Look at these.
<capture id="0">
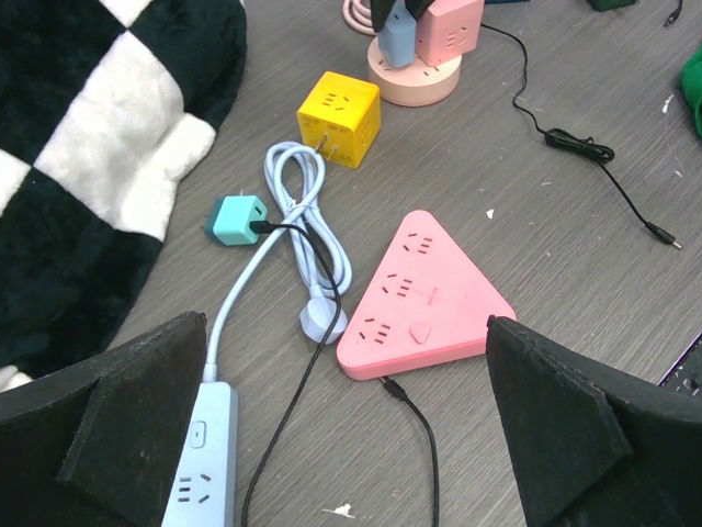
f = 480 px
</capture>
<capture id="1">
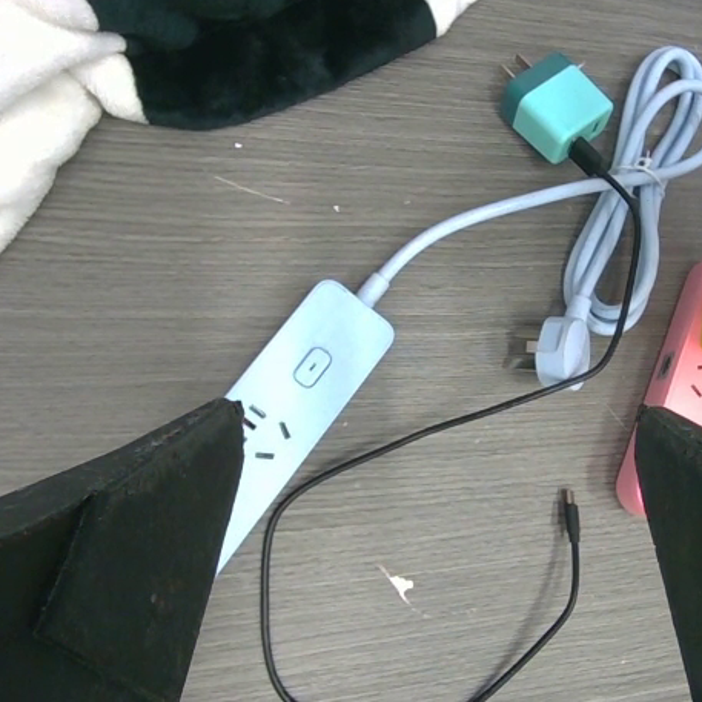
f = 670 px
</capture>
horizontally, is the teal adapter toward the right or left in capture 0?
Left.
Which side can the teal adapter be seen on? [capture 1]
Right.
